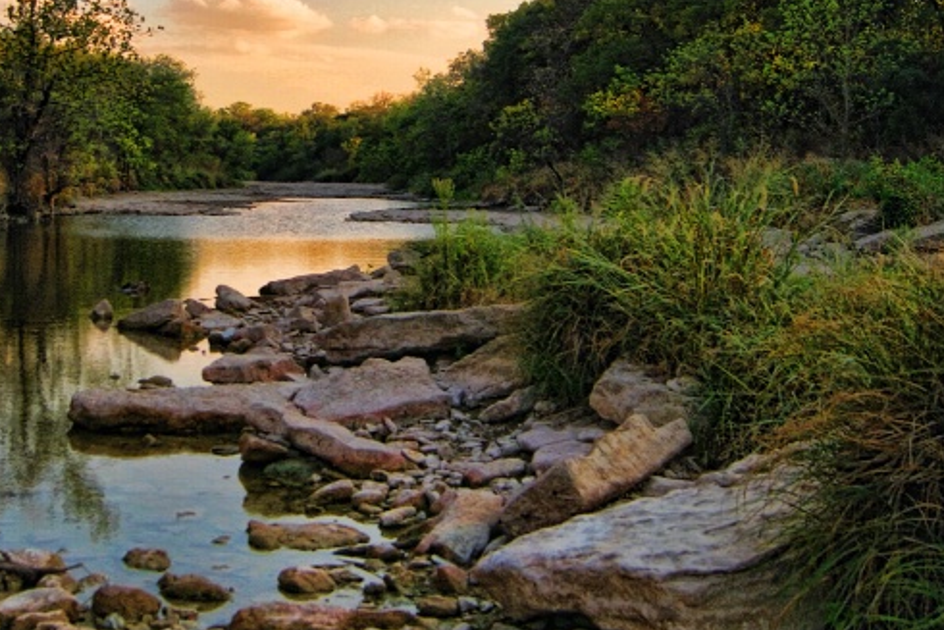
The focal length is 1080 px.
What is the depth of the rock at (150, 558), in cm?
561.3
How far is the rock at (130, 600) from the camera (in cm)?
493.0
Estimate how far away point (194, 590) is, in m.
5.16
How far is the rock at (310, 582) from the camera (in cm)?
523.4
